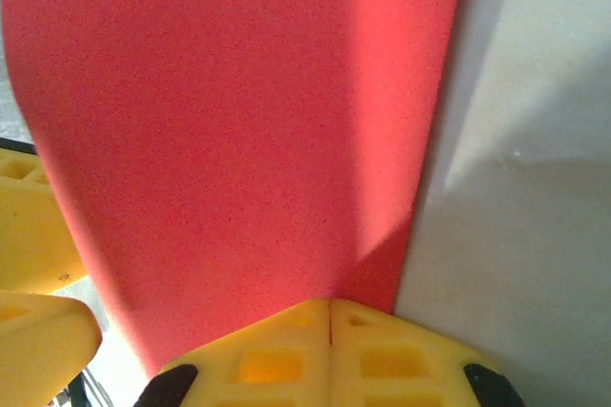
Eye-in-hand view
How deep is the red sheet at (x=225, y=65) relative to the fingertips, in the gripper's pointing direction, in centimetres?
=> 1.4
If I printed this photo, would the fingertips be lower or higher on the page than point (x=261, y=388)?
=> higher
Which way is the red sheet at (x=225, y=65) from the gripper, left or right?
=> left
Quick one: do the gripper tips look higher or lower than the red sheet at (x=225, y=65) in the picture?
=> lower
